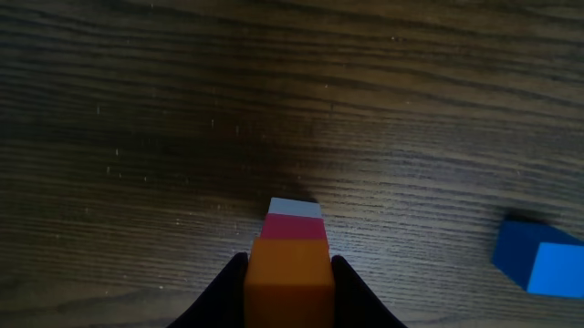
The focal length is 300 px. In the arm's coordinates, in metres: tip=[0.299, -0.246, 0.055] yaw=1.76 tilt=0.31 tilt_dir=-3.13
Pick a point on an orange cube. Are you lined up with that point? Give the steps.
Orange cube: at (287, 272)
Going straight down, the gripper lands at: (286, 274)
Error right in the image ≈ 0.001 m
Error up in the image ≈ 0.008 m
Image right, in the arm's axes = (cos(yaw), sin(yaw)) = (cos(1.76), sin(1.76)) = (-0.188, 0.982)
Image up, in the arm's axes = (-sin(yaw), cos(yaw)) = (-0.982, -0.188)
Move = error right × image right + error up × image up = 0.001 × (-0.188, 0.982) + 0.008 × (-0.982, -0.188) = (-0.008, -0.001) m
Target = tip + move = (0.299, -0.246) + (-0.008, -0.001) = (0.291, -0.247) m
Distance to move = √((-0.008)² + (-0.001)²) = 0.008 m
Lined up (within 0.02 m)? 0.008 < 0.02, so yes
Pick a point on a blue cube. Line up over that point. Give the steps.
Blue cube: at (539, 260)
Going straight down, the gripper lands at: (286, 274)
Error right in the image ≈ 0.116 m
Error up in the image ≈ -0.013 m (measured in the arm's xy plane; from this camera angle, the point appears above the landing spot)
Image right, in the arm's axes = (cos(yaw), sin(yaw)) = (cos(1.76), sin(1.76)) = (-0.188, 0.982)
Image up, in the arm's axes = (-sin(yaw), cos(yaw)) = (-0.982, -0.188)
Move = error right × image right + error up × image up = 0.116 × (-0.188, 0.982) + (-0.013) × (-0.982, -0.188) = (-0.009, 0.116) m
Target = tip + move = (0.299, -0.246) + (-0.009, 0.116) = (0.290, -0.130) m
Distance to move = √((-0.009)² + 0.116²) = 0.116 m
Lined up already (within 0.02 m)? 0.116 ≥ 0.02, so no
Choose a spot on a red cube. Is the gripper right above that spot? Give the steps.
Red cube: at (296, 227)
Going straight down, the gripper lands at: (286, 274)
Error right in the image ≈ 0.003 m
Error up in the image ≈ 0.007 m
Image right, in the arm's axes = (cos(yaw), sin(yaw)) = (cos(1.76), sin(1.76)) = (-0.188, 0.982)
Image up, in the arm's axes = (-sin(yaw), cos(yaw)) = (-0.982, -0.188)
Move = error right × image right + error up × image up = 0.003 × (-0.188, 0.982) + 0.007 × (-0.982, -0.188) = (-0.007, 0.002) m
Target = tip + move = (0.299, -0.246) + (-0.007, 0.002) = (0.292, -0.244) m
Distance to move = √((-0.007)² + 0.002²) = 0.007 m
Lined up (within 0.02 m)? 0.007 < 0.02, so yes
